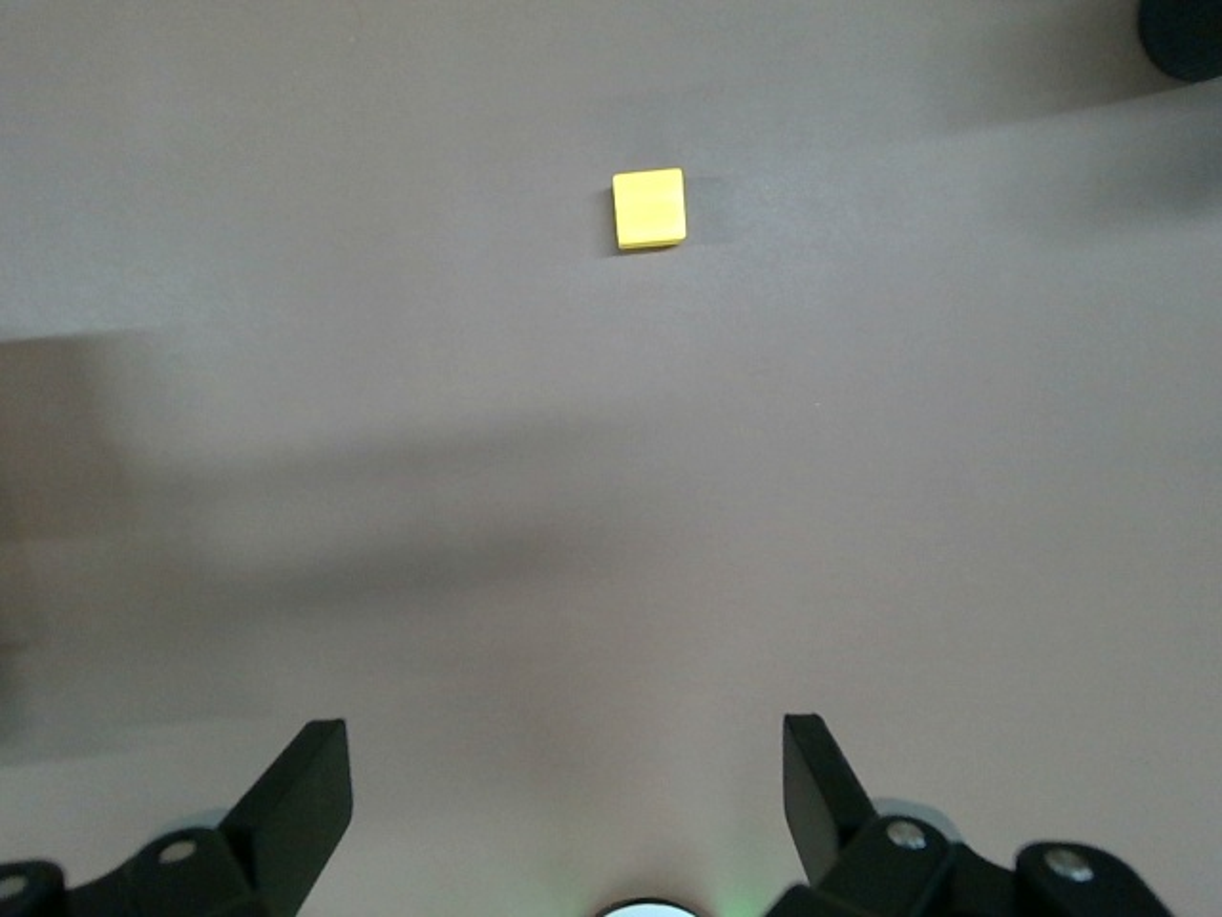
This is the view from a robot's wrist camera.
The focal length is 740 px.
**How much jaw opening does the yellow block require? I need it in centimetres. Return JSON.**
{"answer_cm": 5.0}

**At what distance from the camera does the yellow block appear? I need it in centimetres. Return JSON.**
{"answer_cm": 52.3}

